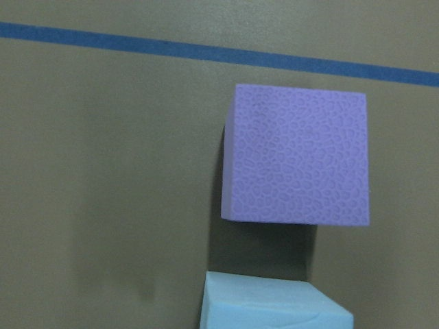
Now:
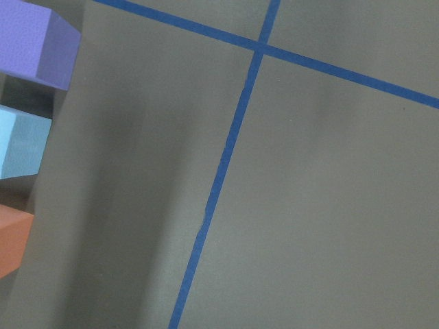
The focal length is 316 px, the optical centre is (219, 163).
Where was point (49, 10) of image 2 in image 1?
[365, 97]
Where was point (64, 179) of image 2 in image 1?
out of view
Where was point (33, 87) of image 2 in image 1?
[260, 228]
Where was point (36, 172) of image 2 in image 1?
out of view
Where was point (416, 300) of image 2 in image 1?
out of view
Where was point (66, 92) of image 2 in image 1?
[315, 224]
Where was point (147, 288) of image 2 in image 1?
out of view
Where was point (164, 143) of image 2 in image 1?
out of view
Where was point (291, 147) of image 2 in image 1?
out of view
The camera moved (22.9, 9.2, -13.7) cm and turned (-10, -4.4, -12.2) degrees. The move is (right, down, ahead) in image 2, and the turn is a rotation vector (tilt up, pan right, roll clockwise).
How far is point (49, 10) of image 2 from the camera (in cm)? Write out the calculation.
Match in image 1: (365, 97)
Lens distortion: small
With the camera's turn undone = (365, 97) rotated by (10, 4.4, 12.2) degrees = (421, 72)
Disparity in x = 421 - 49 = 372 px
Pixels from centre = 421 - 219 = 202 px
Depth = (focal length · move right - pixels from centre · move ahead) / disparity = (316 · 22.9 - 202 · (-13.7)) / 372 = (7236.4 - (-2767.4)) / 372 = 10003.8 / 372 = 26.9 cm
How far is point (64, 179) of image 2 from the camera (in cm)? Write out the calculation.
Match in image 1: out of view, so can't triangulate
Estimated depth ≈ 33.7 cm
